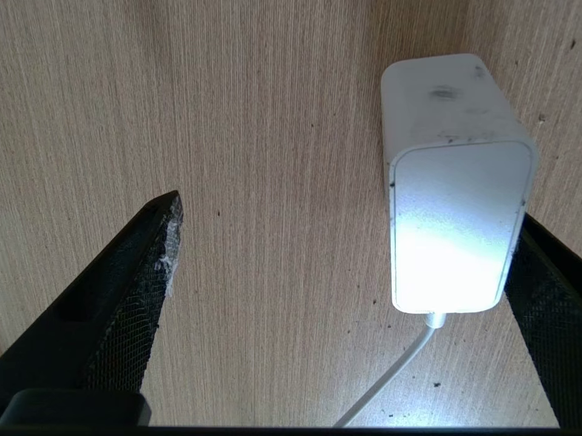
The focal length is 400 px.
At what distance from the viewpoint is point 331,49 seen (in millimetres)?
124

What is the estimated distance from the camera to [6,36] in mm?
142

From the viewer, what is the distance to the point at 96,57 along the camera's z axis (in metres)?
0.140

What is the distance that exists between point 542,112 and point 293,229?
9.2 centimetres

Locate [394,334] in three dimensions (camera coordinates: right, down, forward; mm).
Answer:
(43, 49, 163)

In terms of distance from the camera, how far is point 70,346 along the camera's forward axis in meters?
0.064

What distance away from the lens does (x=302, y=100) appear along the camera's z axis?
13.2 cm

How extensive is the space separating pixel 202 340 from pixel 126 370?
0.112m

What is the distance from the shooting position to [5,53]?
145mm

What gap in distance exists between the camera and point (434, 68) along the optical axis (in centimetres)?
9.7

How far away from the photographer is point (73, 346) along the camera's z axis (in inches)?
2.53

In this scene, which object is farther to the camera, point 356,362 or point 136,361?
point 356,362

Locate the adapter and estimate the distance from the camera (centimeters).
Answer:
(453, 200), 8.1 centimeters

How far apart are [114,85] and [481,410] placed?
0.203 m

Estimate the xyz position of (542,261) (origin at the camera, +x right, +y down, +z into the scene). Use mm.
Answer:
(55, 10, 84)

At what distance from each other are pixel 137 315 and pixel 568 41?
0.137 metres

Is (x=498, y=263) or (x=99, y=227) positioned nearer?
(x=498, y=263)

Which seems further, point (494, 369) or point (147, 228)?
point (494, 369)
